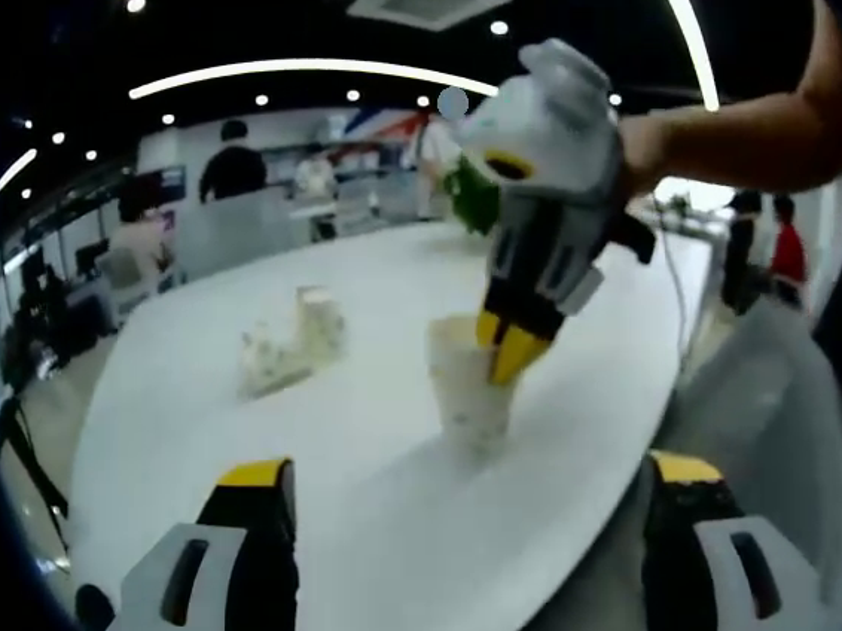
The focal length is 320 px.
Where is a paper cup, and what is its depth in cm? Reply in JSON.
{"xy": [475, 405], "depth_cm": 21.6}
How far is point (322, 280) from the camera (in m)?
0.705
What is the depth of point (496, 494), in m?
0.220
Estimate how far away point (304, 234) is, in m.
2.626
